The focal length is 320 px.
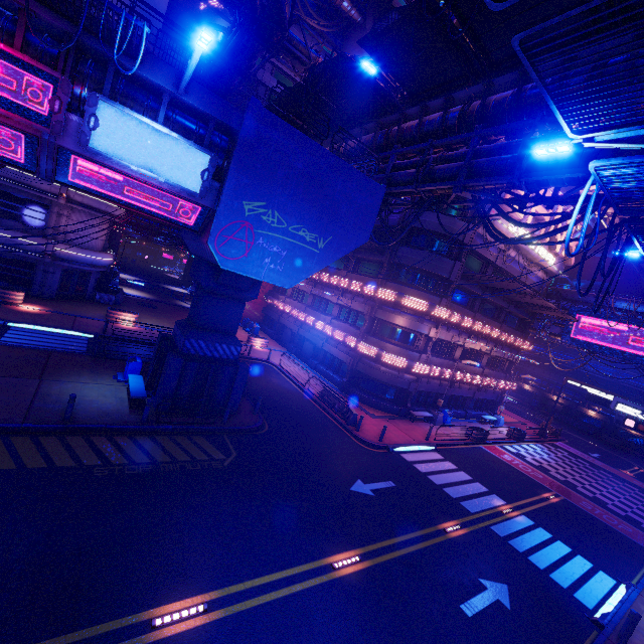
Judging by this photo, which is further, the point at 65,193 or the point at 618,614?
the point at 65,193

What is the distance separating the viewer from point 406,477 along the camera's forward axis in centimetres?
1706

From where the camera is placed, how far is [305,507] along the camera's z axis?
1221 cm

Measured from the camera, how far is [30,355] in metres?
16.2

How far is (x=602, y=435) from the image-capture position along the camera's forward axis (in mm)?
46969

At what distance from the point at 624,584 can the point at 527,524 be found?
373cm

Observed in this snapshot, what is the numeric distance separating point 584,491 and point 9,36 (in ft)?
123

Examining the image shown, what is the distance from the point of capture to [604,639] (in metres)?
10.4

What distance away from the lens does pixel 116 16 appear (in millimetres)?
31656

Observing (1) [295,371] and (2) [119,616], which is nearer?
(2) [119,616]

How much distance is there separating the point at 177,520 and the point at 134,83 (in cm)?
1426

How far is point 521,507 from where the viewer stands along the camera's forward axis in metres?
18.0

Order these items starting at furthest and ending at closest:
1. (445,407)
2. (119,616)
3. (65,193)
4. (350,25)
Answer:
(350,25) > (445,407) > (65,193) > (119,616)

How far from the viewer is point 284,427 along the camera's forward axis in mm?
18141

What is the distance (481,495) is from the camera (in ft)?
58.6

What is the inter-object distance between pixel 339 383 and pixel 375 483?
42.5 ft

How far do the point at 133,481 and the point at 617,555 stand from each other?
22898 millimetres

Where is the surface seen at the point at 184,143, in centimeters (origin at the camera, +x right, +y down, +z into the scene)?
(-455, -591, 1066)

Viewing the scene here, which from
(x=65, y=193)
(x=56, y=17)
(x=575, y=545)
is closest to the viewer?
(x=56, y=17)

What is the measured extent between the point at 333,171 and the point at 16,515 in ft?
50.5

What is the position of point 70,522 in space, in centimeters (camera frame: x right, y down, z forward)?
(-672, 537, 862)

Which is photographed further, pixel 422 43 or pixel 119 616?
pixel 422 43

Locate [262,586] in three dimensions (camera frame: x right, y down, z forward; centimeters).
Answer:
(-161, 709, 864)
